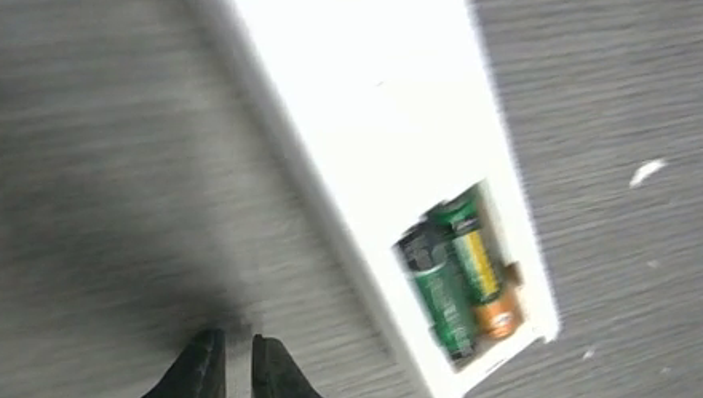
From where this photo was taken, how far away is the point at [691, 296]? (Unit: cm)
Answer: 24.3 cm.
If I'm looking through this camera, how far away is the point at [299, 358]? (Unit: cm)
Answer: 16.2 cm.
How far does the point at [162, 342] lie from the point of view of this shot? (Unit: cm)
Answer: 13.9 cm.
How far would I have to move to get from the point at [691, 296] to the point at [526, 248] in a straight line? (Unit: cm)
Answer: 11.7 cm.
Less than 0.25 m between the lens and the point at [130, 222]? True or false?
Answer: True.
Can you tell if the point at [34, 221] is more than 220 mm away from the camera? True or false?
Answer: False.
